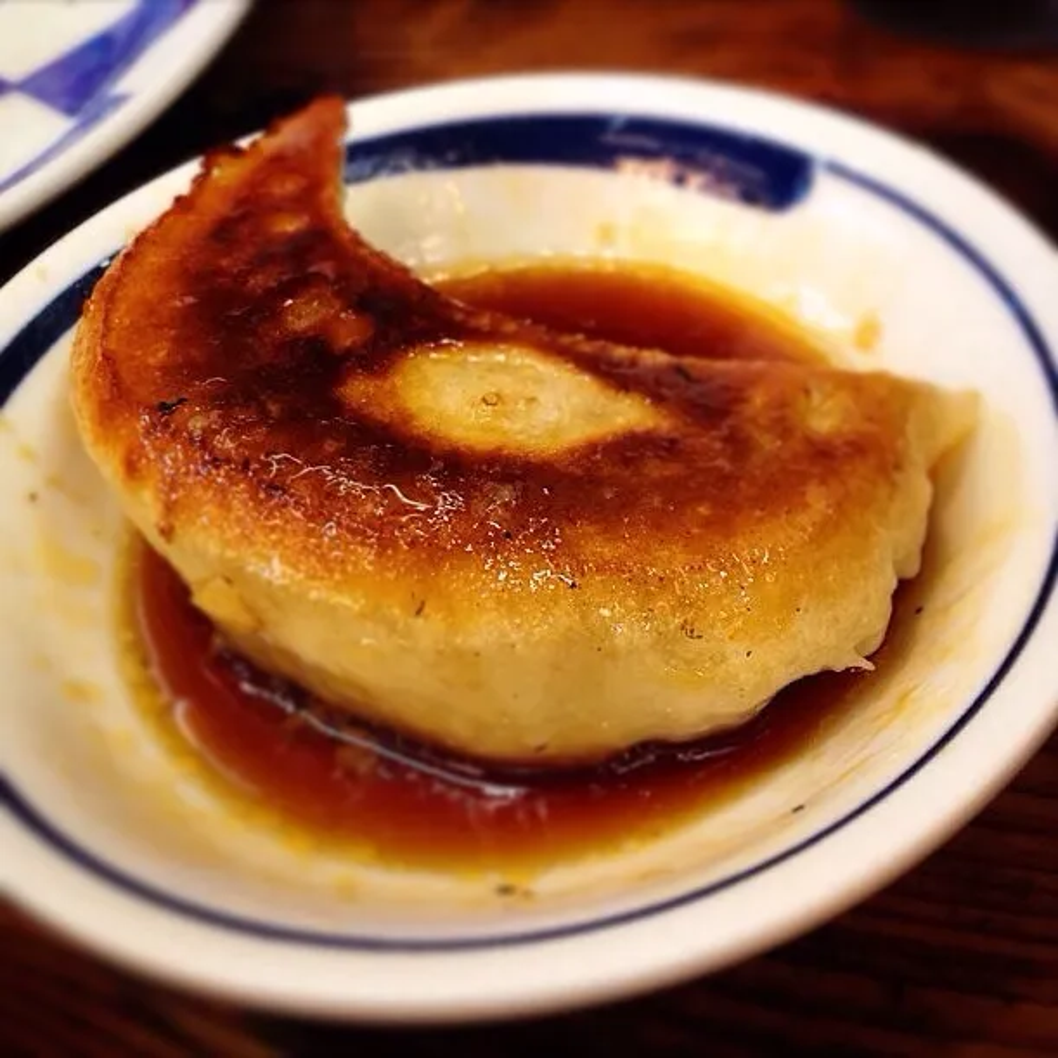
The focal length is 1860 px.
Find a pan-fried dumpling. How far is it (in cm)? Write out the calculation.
Position in the image: (482, 482)
Opposite edges: (80, 350), (883, 613)
Size in pixels = sqrt((883 - 80)^2 + (613 - 350)^2) = 845 px
Physical size: about 8.3 cm
Depth = focal length * physical size / size in pixels = 1860 * 8.3 / 845 = 18.3 cm
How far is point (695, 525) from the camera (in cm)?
17.7
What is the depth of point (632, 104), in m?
0.241
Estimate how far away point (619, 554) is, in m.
0.175
